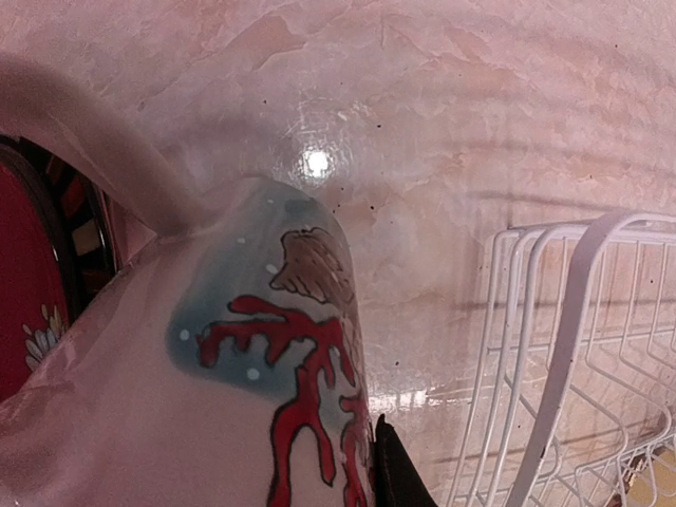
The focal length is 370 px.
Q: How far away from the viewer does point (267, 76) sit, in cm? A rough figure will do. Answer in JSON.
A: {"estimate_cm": 18}
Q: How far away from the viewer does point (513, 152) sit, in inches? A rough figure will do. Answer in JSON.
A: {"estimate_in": 7}
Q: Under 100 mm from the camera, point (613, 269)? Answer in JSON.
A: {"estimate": false}
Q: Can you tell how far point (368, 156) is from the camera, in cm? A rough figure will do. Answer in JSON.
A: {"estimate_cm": 19}
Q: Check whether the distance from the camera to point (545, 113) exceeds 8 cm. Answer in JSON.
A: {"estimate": true}
